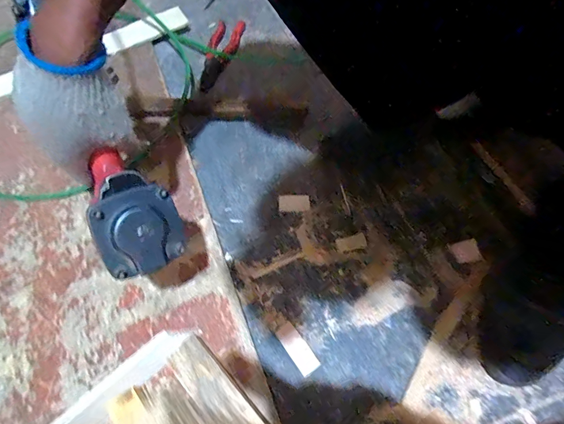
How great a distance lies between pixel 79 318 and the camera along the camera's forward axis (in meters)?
0.458

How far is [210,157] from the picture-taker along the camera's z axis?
0.586 metres

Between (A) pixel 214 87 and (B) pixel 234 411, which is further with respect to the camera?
(A) pixel 214 87

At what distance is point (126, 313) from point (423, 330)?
373 mm

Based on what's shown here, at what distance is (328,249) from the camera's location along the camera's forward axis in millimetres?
495

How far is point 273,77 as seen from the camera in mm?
673

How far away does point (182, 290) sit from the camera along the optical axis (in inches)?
18.16

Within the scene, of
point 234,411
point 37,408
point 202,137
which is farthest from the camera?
point 202,137

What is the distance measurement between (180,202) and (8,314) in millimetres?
264

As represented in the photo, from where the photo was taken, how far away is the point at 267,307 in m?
0.462

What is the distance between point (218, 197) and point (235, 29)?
397mm

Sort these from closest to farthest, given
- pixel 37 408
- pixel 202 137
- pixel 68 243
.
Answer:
pixel 37 408 → pixel 68 243 → pixel 202 137

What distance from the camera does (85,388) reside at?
41.4 centimetres

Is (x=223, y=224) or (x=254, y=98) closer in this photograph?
(x=223, y=224)

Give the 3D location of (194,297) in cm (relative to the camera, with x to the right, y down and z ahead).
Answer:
(-11.2, 11.0, 45.6)

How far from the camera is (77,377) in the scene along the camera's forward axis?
421 millimetres

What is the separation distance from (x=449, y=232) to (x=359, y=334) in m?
0.186

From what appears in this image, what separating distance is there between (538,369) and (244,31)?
731mm

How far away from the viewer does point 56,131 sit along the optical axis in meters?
0.302

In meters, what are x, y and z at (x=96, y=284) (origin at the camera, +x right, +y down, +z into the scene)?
(-0.248, 0.097, 0.476)

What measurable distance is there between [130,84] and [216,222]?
1.064 ft

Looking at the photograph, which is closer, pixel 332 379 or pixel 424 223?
pixel 332 379

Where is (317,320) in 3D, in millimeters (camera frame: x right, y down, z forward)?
(45, 136, 448)
